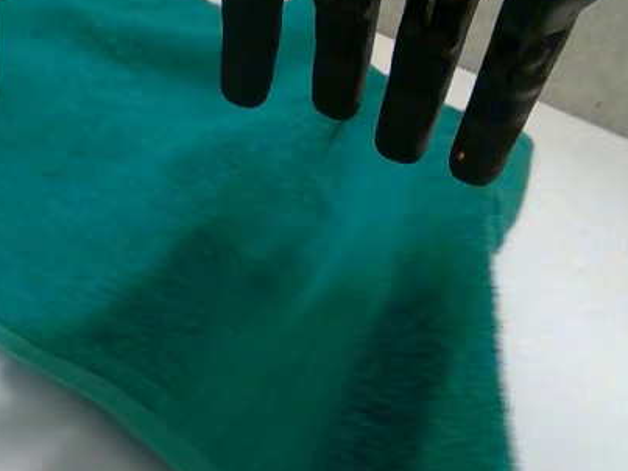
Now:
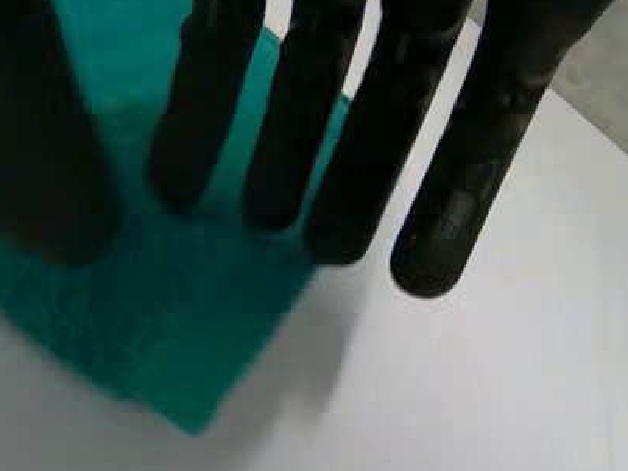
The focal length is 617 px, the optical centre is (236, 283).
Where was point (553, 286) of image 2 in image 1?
out of view
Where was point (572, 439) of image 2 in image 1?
out of view
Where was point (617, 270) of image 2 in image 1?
out of view
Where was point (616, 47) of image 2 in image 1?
out of view
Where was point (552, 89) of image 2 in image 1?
out of view
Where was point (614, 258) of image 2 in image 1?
out of view
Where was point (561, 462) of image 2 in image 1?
out of view
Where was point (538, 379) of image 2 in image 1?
out of view
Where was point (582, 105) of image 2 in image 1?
out of view
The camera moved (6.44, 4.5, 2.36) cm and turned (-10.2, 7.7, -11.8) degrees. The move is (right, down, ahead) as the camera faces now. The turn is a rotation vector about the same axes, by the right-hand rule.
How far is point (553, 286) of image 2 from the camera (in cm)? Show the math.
Match in image 1: out of view, so can't triangulate
Estimated depth ≈ 29.5 cm
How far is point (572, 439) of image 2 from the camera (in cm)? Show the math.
Match in image 1: out of view, so can't triangulate
Estimated depth ≈ 23.1 cm
